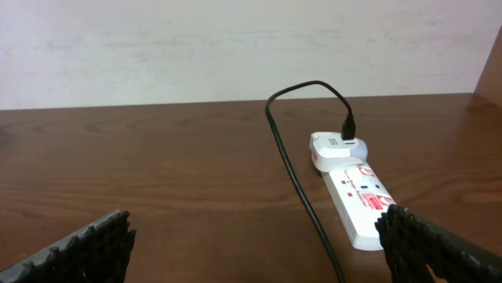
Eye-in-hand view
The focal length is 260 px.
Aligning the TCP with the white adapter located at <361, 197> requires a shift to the right.
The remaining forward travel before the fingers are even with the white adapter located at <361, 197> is seventeen centimetres.
